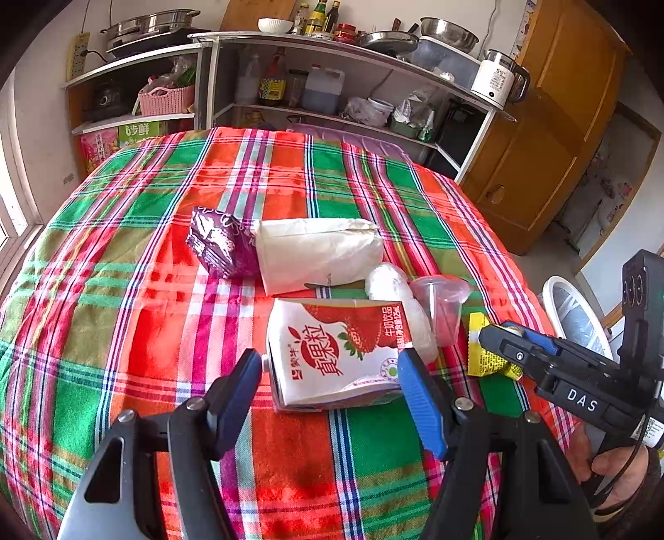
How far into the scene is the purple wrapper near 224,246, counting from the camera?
12.8 centimetres.

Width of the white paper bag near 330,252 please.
4.5 centimetres.

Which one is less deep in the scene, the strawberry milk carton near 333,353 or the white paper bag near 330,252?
The strawberry milk carton.

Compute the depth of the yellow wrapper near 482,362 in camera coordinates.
15.4 centimetres.

